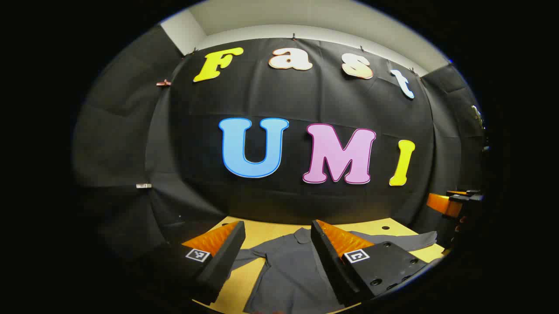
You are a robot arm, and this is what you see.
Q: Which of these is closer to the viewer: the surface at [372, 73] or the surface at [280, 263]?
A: The surface at [280, 263]
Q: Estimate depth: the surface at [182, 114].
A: 24.7 inches
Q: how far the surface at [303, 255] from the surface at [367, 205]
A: 19.3 inches
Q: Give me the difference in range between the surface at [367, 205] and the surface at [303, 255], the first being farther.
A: 8.8 inches
